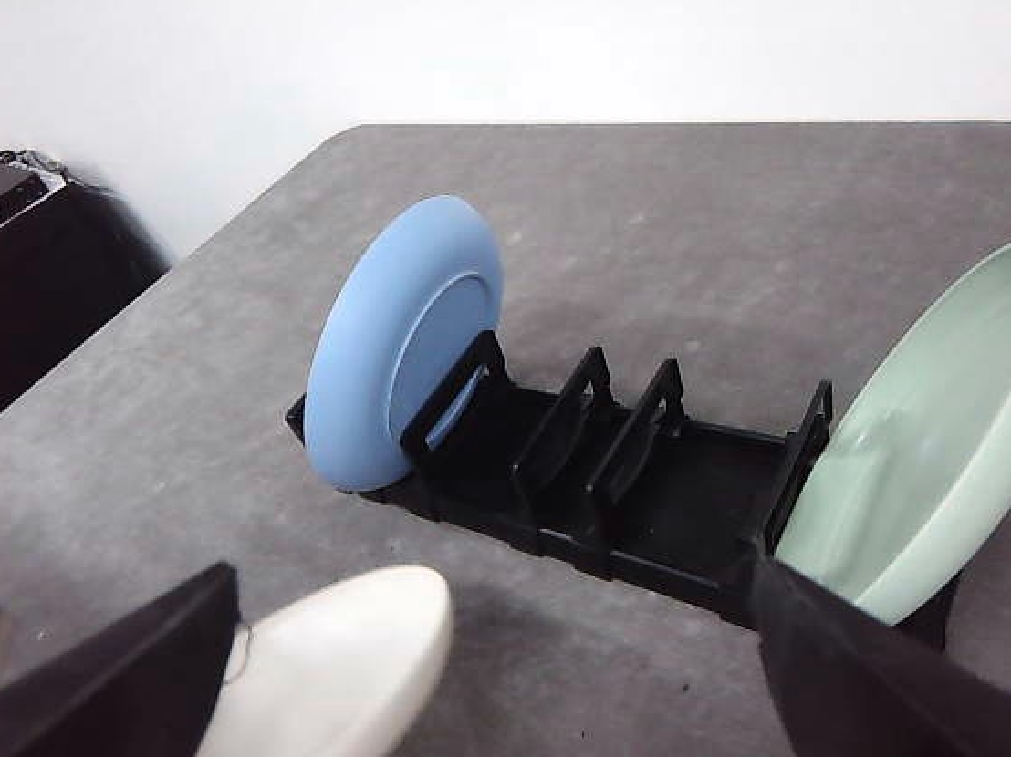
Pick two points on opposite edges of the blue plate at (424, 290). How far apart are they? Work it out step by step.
True size ≈ 18.3 cm
Edge pixels: (318, 473), (476, 213)
Size in the image = √((476 − 318)² + (473 − 213)²) = 304 px
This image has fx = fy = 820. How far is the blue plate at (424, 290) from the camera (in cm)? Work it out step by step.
Depth = focal length × true size ÷ size in the image = 820 × 18.3 ÷ 304 = 49.4 cm
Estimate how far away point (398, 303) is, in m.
0.45
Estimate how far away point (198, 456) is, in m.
0.69
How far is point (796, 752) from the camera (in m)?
0.11
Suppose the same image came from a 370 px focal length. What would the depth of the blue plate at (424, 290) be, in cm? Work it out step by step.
Depth = focal length × true size ÷ size in the image = 370 × 18.3 ÷ 304 = 22.3 cm
